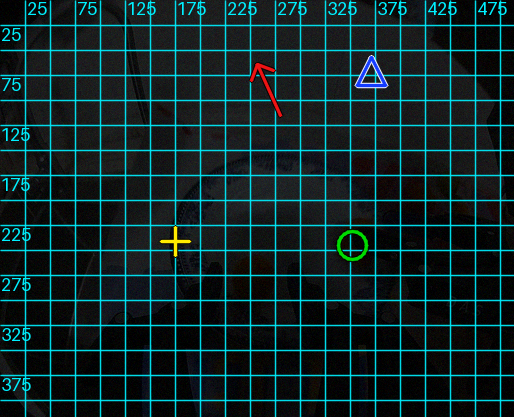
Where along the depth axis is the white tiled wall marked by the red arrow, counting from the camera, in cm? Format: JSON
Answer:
{"result_cm": 19.4}
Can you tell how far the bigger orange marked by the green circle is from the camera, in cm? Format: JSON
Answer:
{"result_cm": 14.1}
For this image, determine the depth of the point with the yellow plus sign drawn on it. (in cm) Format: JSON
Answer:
{"result_cm": 16.0}
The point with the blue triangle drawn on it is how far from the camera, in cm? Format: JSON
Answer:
{"result_cm": 17.6}
